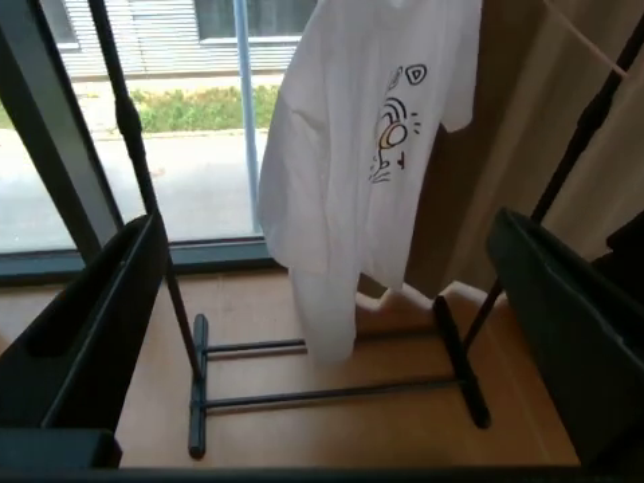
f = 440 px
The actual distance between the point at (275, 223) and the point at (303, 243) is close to 4.5 centimeters.
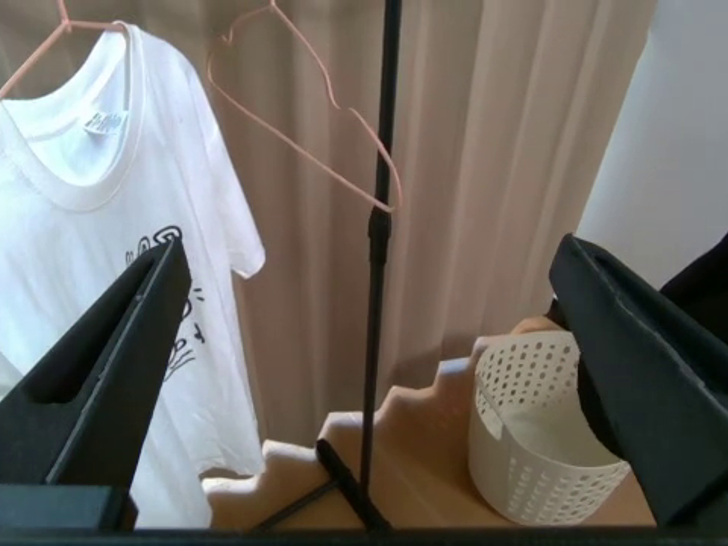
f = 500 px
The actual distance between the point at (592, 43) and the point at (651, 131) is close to 35.4 centimeters.
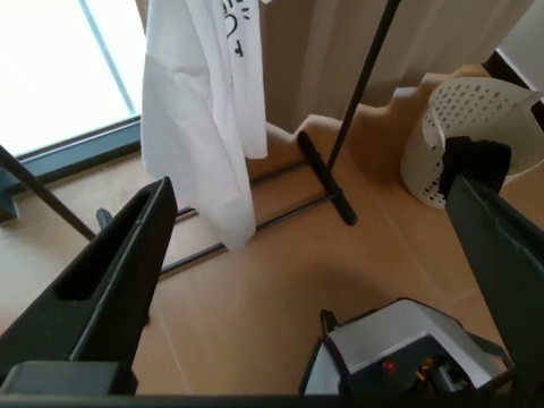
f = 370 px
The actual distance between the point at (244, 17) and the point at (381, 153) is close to 93.3 centimeters.
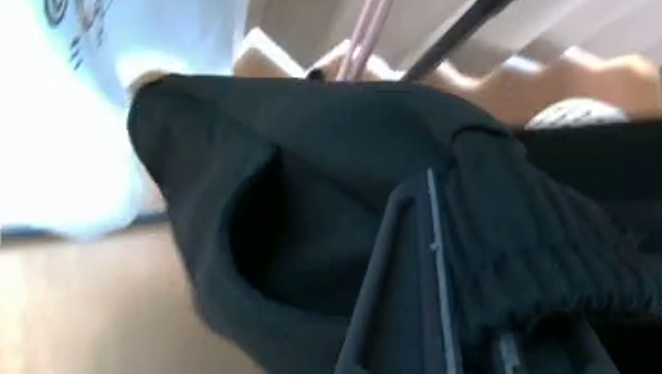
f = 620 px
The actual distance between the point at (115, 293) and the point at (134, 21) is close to 65.6 centimeters.
